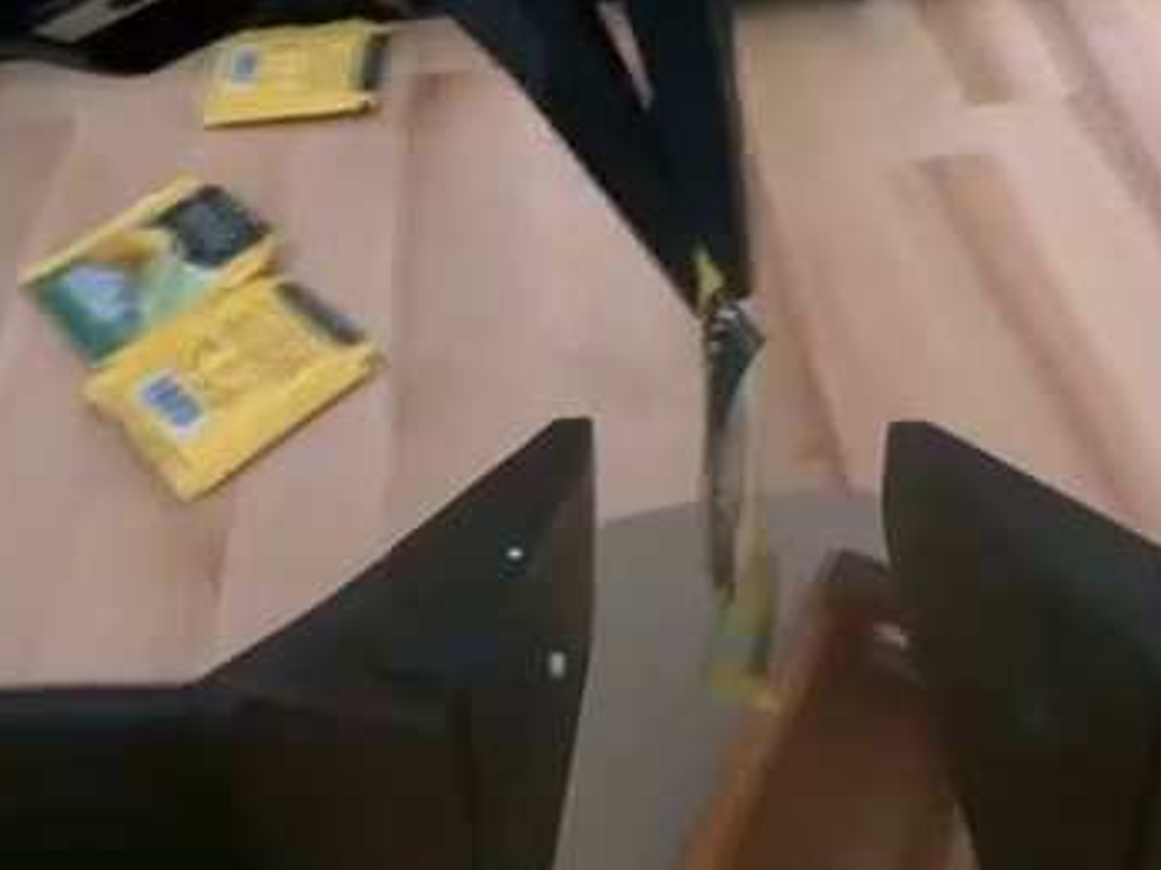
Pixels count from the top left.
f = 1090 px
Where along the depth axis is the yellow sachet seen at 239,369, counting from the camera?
Estimated at 35.3 cm.

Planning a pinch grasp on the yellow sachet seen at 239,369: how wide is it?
I'd estimate 7.4 cm.

